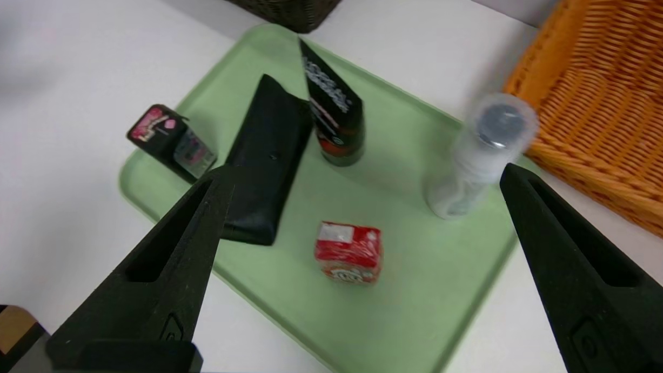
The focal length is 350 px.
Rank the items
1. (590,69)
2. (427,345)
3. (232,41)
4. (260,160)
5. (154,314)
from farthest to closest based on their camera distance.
(232,41), (590,69), (260,160), (427,345), (154,314)

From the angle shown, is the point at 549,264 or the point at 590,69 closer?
the point at 549,264

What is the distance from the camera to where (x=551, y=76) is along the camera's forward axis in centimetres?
34.9

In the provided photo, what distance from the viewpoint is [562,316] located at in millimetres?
81

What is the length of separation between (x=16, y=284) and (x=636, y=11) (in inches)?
26.14

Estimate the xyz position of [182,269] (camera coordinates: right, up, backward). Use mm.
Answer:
(-34, -19, -80)

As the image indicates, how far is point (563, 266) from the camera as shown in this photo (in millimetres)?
81

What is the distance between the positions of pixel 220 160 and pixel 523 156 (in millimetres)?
314

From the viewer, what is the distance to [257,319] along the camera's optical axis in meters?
0.33

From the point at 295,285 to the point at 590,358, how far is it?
283 millimetres

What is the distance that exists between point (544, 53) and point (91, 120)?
495 millimetres

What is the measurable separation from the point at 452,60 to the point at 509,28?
81 millimetres

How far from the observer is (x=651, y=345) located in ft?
0.19

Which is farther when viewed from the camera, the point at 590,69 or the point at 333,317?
the point at 590,69

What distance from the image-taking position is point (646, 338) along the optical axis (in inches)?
2.35

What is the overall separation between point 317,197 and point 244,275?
0.10 m

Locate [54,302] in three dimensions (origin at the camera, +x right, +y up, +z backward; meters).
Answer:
(-0.280, -0.118, -0.353)

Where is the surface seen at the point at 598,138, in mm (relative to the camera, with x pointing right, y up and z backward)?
(265, 47, -342)

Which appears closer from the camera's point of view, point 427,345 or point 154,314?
point 154,314

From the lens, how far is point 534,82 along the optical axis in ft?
1.02

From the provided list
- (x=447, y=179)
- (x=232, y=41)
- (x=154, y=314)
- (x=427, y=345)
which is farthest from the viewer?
(x=232, y=41)

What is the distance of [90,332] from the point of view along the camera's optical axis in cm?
6.2

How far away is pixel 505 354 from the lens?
296 millimetres
